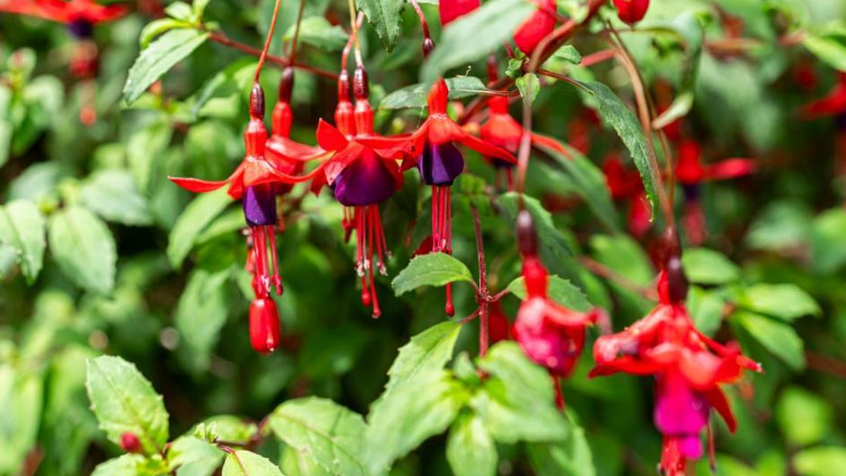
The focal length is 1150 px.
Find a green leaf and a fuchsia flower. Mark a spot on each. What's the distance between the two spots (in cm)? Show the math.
Green leaf: at (626, 132), depth ≈ 25.9 cm
Fuchsia flower: at (676, 379), depth ≈ 23.0 cm
Difference across the image ≈ 5.0 cm
Depth difference = 25.9 - 23.0 = 2.9 cm
Distance = √(difference across the image² + depth difference²) = √(5.0² + 2.9²) = 5.8 cm
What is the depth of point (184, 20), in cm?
30.9
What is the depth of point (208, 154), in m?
0.343
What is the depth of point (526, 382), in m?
0.224
